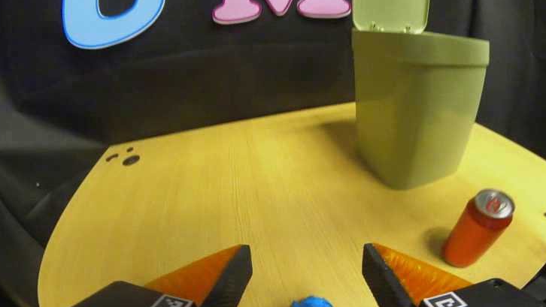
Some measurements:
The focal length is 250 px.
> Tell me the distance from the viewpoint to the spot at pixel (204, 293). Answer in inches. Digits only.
3.5
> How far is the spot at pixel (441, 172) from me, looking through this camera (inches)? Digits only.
13.9
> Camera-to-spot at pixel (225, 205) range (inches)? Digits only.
15.2
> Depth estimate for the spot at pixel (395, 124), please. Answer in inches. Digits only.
12.9
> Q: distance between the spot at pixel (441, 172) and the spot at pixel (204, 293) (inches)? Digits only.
16.7
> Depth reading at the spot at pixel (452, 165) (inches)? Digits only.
13.8
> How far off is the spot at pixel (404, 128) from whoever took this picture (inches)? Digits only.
12.4
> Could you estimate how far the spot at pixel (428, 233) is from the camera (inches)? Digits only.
10.6
